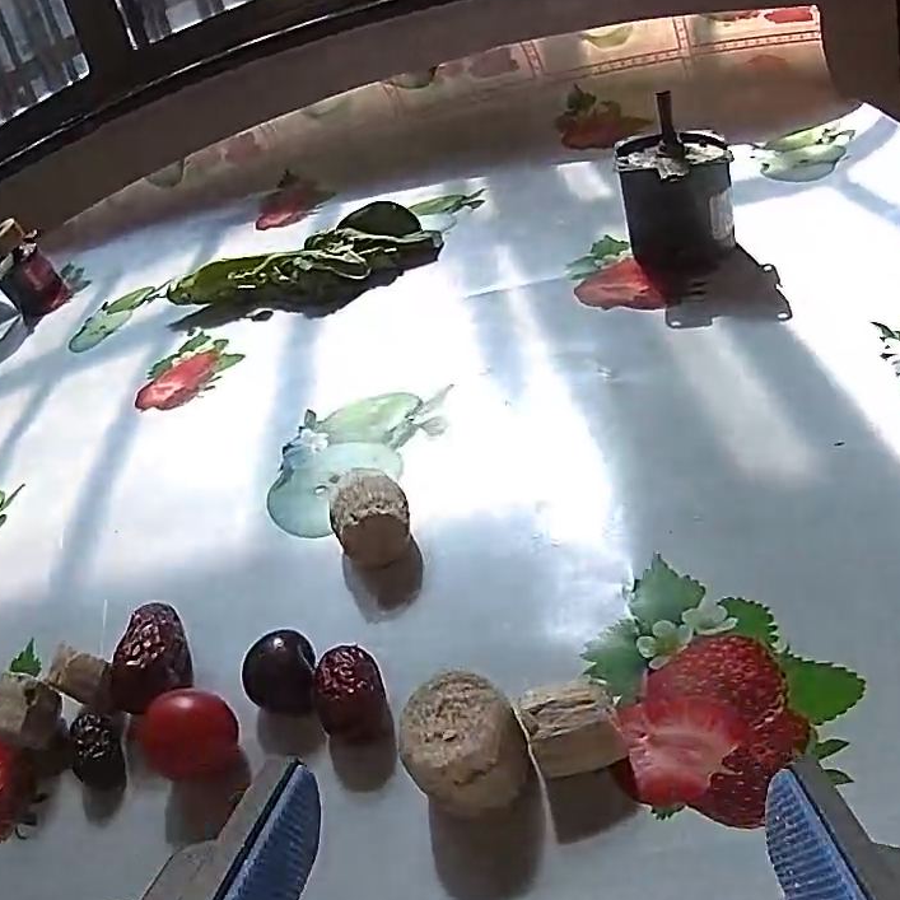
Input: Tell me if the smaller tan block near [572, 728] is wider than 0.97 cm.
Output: yes
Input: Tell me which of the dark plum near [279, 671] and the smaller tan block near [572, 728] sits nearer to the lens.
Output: the smaller tan block
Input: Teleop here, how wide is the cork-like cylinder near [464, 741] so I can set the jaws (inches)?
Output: 1.2 in
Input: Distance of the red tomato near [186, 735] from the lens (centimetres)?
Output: 21.1 cm
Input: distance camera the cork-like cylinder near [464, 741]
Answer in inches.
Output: 7.3 in
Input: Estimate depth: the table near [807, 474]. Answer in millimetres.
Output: 260 mm
